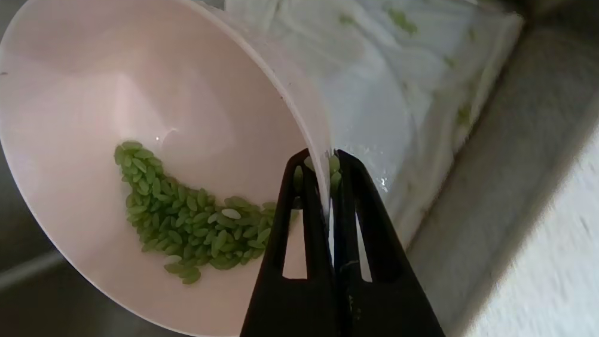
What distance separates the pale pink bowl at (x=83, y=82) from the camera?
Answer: 6.5 inches
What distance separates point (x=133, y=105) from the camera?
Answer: 6.9 inches
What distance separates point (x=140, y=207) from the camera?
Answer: 7.1 inches
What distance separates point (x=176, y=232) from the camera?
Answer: 7.0 inches
